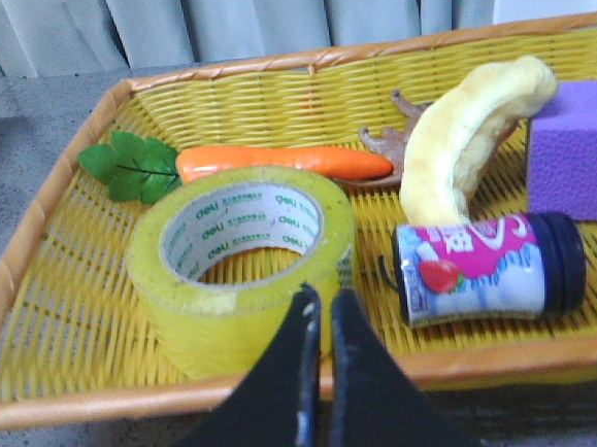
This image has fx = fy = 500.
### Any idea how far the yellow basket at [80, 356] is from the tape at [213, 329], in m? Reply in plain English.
The 3D distance between the yellow basket at [80, 356] and the tape at [213, 329] comes to 0.077 m.

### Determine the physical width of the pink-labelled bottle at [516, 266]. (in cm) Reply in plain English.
In reality, the pink-labelled bottle at [516, 266] is 4.4 cm wide.

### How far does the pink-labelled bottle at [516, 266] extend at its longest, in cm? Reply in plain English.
Based on the photo, the length of the pink-labelled bottle at [516, 266] is estimated at 8.0 cm.

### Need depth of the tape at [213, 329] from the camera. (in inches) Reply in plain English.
From the lens, the tape at [213, 329] is about 8.2 in away.

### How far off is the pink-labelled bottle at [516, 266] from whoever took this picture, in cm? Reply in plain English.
The depth of the pink-labelled bottle at [516, 266] is 21.9 cm.

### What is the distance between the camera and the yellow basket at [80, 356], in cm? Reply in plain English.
The camera sees the yellow basket at [80, 356] at a depth of 23.7 cm.

